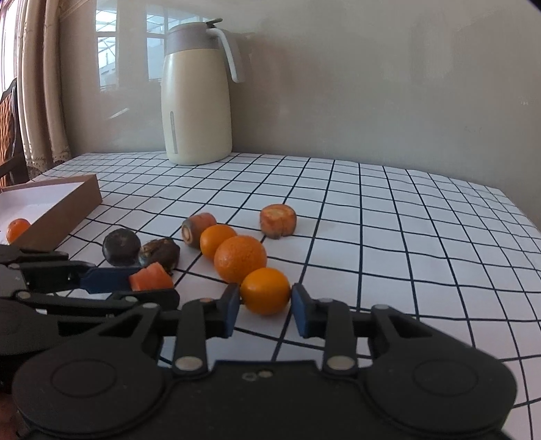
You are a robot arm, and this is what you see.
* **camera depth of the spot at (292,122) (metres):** 0.47
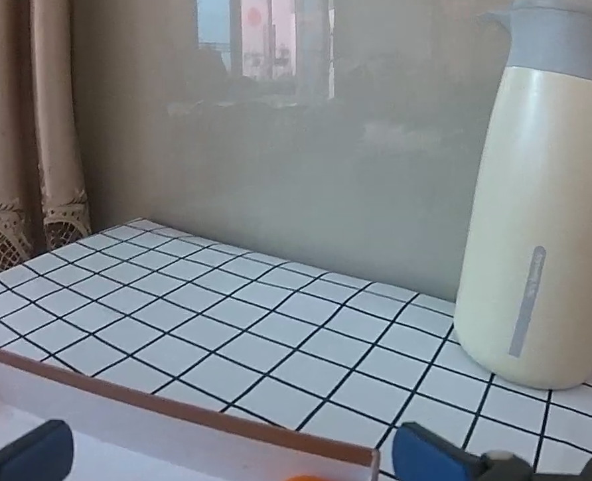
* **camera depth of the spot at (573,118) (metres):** 0.27
